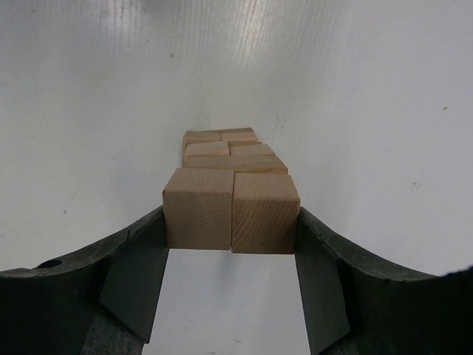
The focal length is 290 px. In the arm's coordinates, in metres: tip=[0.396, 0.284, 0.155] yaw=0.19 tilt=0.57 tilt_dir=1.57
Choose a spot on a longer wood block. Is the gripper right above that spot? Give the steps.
Longer wood block: at (240, 164)
Where the gripper would land: (232, 211)
Gap right in the picture: about 0.007 m
Gap up in the picture: about 0.018 m
Picture right, in the arm's axes = (cos(yaw), sin(yaw)) = (cos(0.19), sin(0.19)) = (0.982, 0.189)
Picture up, in the arm's axes = (-sin(yaw), cos(yaw)) = (-0.189, 0.982)
Move = gap right * picture right + gap up * picture up = 0.007 * (0.982, 0.189) + 0.018 * (-0.189, 0.982) = (0.003, 0.019) m
Target = tip + move = (0.396, 0.284) + (0.003, 0.019) = (0.399, 0.303) m
Distance to move = sqrt(0.003^2 + 0.019^2) = 0.019 m
Lined up (within 0.02 m)? 0.019 < 0.02, so yes
